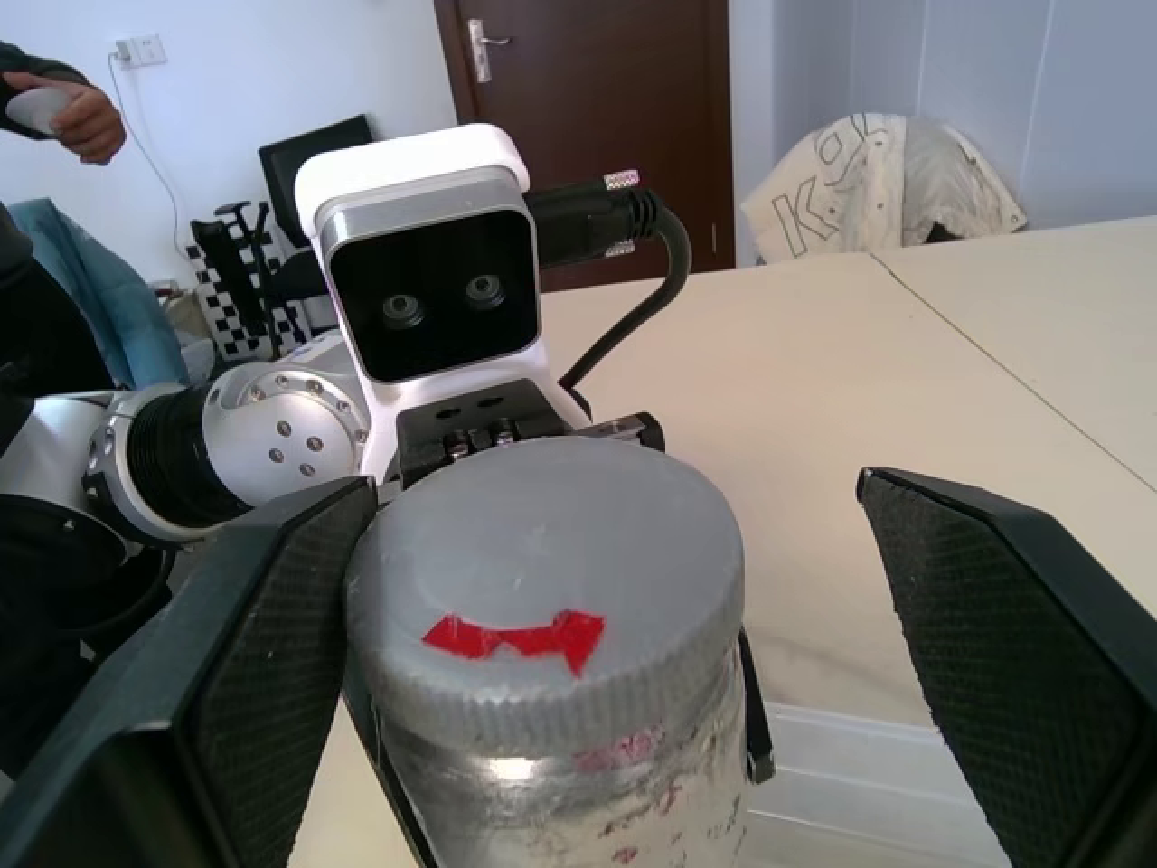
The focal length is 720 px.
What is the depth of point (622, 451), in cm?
10.1
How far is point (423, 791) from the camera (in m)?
0.08
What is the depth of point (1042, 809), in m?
0.07
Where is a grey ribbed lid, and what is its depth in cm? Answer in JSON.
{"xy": [519, 534], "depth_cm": 8.7}
